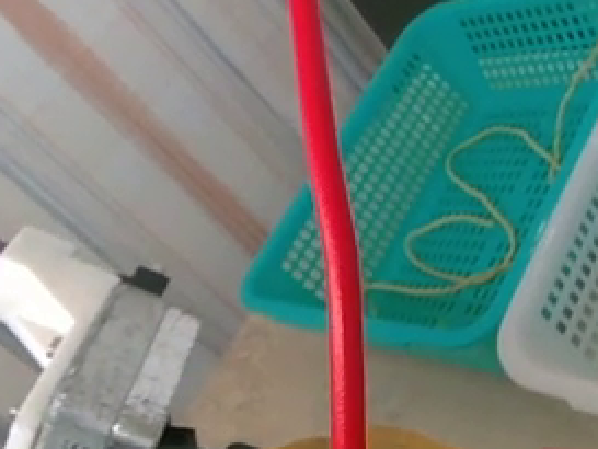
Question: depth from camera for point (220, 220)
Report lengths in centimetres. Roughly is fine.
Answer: 92 centimetres

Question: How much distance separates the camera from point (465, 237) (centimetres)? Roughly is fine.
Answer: 73 centimetres

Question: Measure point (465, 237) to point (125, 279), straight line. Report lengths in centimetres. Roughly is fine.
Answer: 55 centimetres

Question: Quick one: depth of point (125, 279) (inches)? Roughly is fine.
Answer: 8 inches

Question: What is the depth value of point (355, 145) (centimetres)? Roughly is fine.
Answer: 76 centimetres

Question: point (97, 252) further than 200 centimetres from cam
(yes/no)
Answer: no

